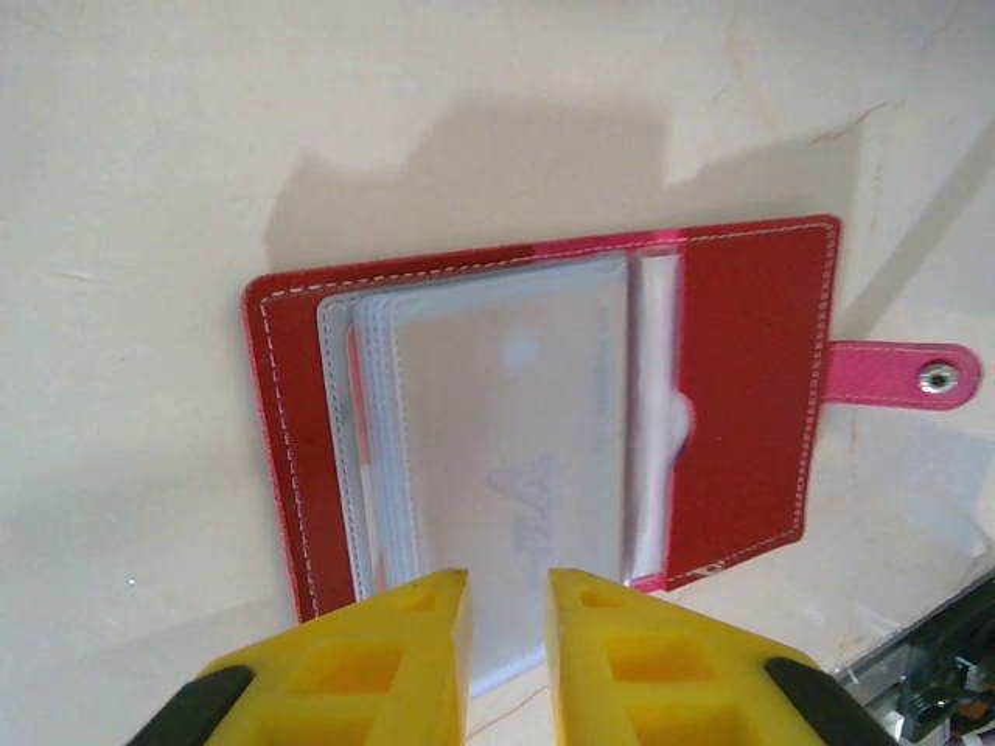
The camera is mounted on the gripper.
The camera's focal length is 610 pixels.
In the wrist camera view, aligning the jaws with the red card holder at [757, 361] takes a move of 3 inches to the right and 0 inches up.
In the pointing direction, the distance still to close between the jaws and the red card holder is 3 inches.
